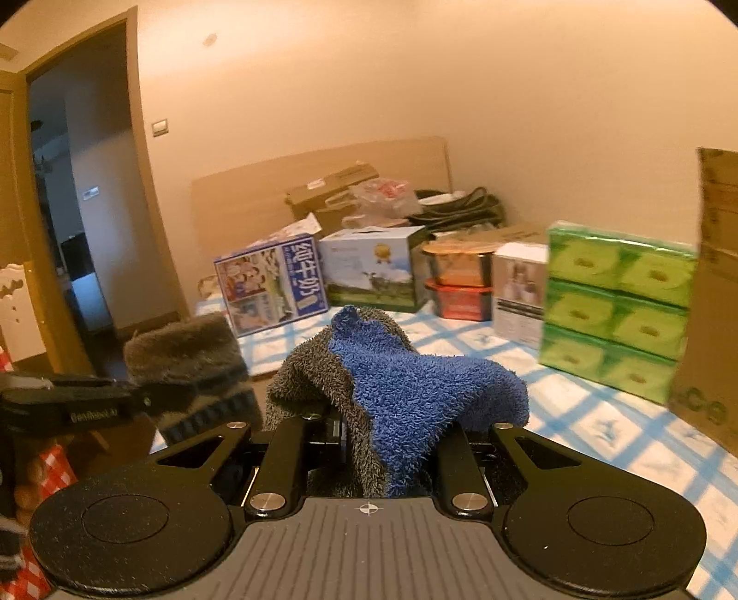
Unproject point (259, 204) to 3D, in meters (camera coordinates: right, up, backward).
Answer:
(-0.517, 0.544, -1.522)

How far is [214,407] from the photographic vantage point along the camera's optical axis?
0.252 meters

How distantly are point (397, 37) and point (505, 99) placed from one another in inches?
31.30

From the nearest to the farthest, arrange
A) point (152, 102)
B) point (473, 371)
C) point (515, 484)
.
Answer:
point (515, 484), point (473, 371), point (152, 102)

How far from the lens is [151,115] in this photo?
1248mm

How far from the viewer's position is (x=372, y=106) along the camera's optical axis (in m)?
1.559

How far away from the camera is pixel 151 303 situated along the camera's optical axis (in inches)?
101.32

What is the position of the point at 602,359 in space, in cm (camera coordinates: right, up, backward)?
(39.2, -6.8, -47.9)

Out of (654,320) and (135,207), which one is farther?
(135,207)

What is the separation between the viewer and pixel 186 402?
234mm

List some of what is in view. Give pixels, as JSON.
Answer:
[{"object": "open doorway", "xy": [78, 207]}]

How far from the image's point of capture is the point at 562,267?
0.504 metres

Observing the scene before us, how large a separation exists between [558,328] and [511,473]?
1.831ft

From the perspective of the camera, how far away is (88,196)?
2065mm

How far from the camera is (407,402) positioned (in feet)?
0.290

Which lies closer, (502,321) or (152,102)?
(502,321)

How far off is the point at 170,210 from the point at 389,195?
108.1cm

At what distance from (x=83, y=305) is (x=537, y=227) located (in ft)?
11.454
